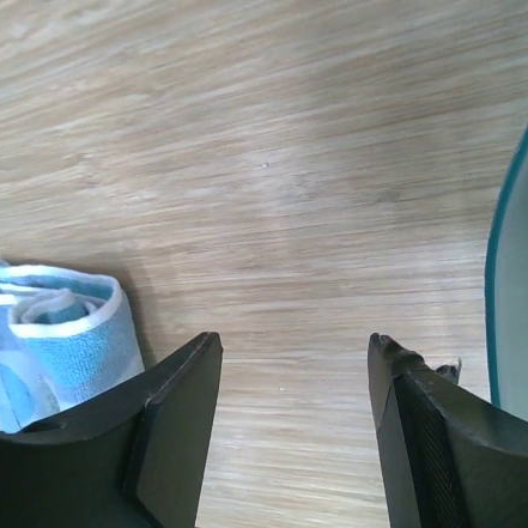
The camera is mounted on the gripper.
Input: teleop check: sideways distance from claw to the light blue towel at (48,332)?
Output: 11.7 cm left
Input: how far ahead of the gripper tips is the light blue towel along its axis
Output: 4.2 cm
